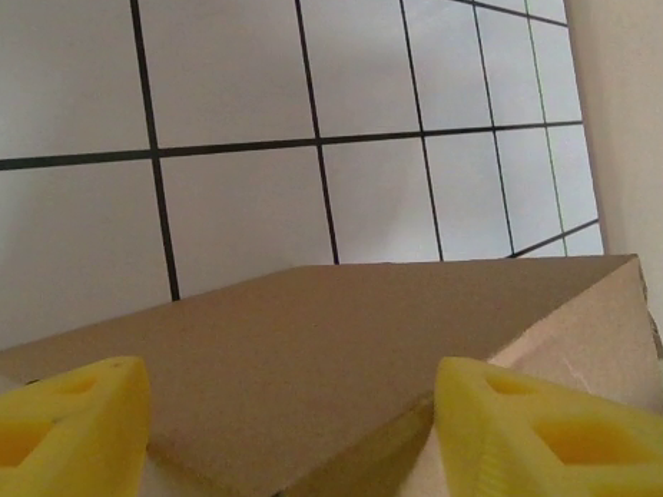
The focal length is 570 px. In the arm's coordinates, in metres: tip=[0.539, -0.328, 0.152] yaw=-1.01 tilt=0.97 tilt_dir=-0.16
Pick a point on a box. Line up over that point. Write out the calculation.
Box: at (291, 377)
Where the gripper would land: (9, 338)
Offset right in the image ≈ 0.014 m
Offset up in the image ≈ -0.002 m
Image right, in the arm's axes = (cos(yaw), sin(yaw)) = (cos(-1.01), sin(-1.01)) = (0.532, -0.847)
Image up, in the arm's axes = (-sin(yaw), cos(yaw)) = (0.847, 0.532)
Move = offset right * image right + offset up * image up = 0.014 * (0.532, -0.847) + (-0.002) * (0.847, 0.532) = (0.006, -0.013) m
Goal = tip + move = (0.539, -0.328) + (0.006, -0.013) = (0.545, -0.341) m
Distance to move = sqrt(0.006^2 + (-0.013)^2) = 0.014 m
Already lined up (within 0.02 m)? 0.014 < 0.02, so yes
